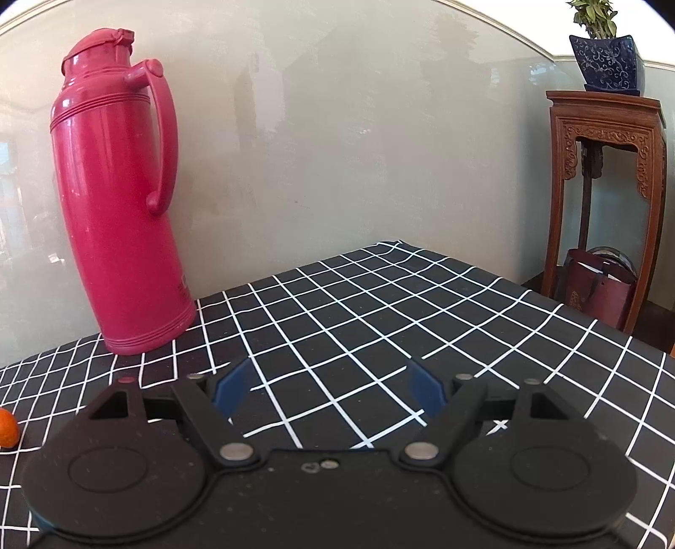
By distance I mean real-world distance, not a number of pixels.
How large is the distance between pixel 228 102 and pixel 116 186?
0.211 meters

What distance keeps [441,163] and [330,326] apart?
44.3 cm

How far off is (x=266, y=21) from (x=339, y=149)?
0.814ft

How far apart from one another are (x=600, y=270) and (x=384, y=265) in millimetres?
679

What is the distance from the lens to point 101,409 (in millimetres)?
65

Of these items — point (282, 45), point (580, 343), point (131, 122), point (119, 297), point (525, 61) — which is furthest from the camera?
point (525, 61)

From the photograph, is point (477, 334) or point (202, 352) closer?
point (477, 334)

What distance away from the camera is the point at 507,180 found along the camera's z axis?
0.683 meters

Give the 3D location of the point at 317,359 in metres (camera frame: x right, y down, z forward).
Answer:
(-0.011, 0.062, 0.268)

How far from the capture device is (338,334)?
0.980ft

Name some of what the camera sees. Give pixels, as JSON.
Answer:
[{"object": "carved wooden stand", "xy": [606, 103]}, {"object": "blue plant pot", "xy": [608, 63]}]

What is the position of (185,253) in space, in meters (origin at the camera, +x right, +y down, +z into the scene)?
(-0.205, -0.048, 0.409)

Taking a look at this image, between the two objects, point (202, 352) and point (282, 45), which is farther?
point (282, 45)

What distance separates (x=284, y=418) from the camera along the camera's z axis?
0.682ft

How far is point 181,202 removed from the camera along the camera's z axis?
385 millimetres

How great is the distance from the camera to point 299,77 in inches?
15.71

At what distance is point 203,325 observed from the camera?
343 mm

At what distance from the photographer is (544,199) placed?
80.0 centimetres
